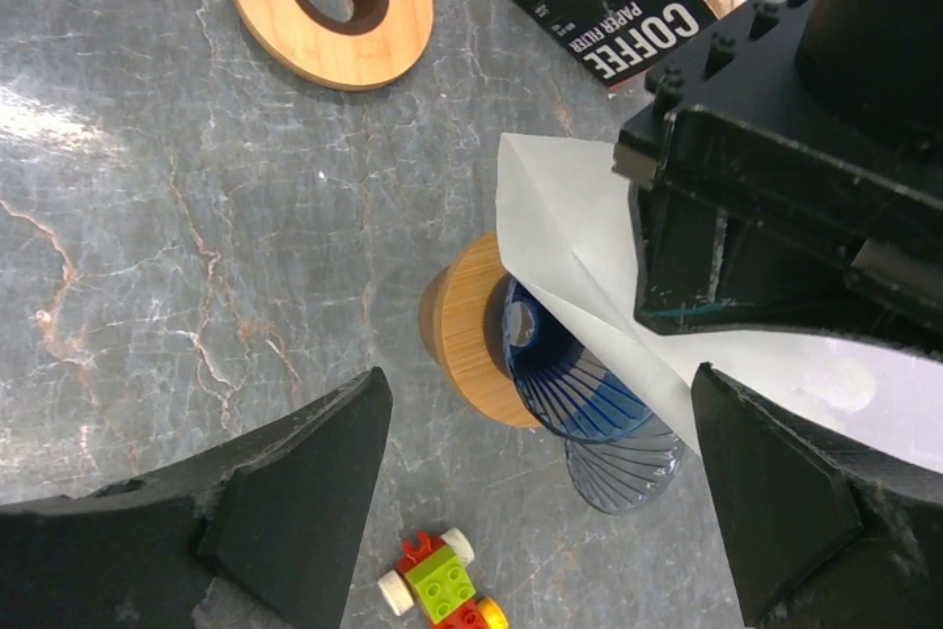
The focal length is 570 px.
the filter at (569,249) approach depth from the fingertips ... 3.1 cm.
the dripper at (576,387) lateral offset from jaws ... 1.6 cm right.
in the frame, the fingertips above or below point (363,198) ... Below.
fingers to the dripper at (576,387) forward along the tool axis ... 6.0 cm.
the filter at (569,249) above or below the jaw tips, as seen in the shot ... Above.
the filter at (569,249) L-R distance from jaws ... 0.8 cm right.
